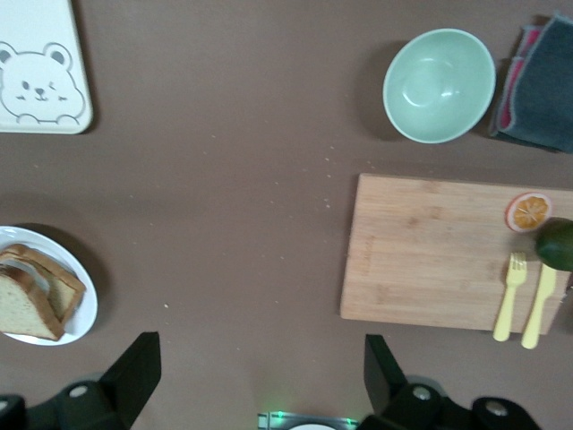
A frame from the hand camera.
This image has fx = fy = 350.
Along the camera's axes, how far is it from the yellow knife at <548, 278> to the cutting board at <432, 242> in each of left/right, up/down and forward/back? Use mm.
left: 172 millimeters / up: 53 millimeters / back: 6 millimeters
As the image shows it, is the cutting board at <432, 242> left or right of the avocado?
left
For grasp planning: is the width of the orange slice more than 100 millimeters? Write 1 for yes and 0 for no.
0
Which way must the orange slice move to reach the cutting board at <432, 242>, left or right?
left
